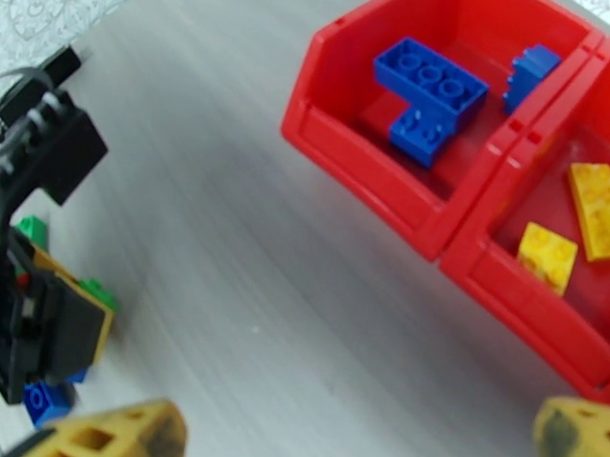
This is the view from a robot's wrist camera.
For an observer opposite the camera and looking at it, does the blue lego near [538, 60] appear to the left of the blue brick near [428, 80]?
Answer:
Yes.
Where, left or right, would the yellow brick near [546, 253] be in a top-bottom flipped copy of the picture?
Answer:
Right.
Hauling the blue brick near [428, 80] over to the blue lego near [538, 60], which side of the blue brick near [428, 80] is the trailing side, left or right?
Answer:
Left.
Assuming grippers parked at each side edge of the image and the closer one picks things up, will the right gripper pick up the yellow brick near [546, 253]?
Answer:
Yes.
